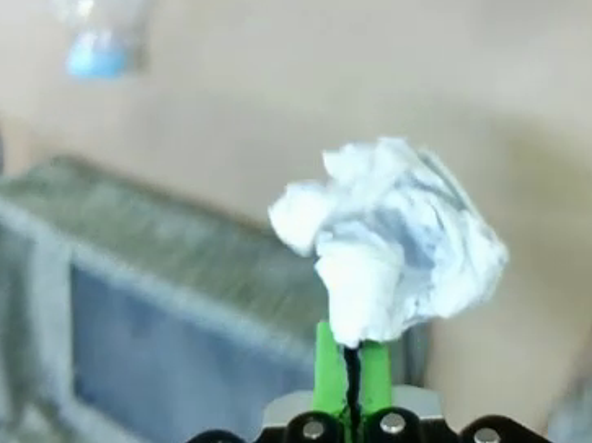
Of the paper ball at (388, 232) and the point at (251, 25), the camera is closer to the paper ball at (388, 232).
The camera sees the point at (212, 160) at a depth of 31.8 cm.
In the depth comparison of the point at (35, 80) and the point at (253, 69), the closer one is the point at (253, 69).
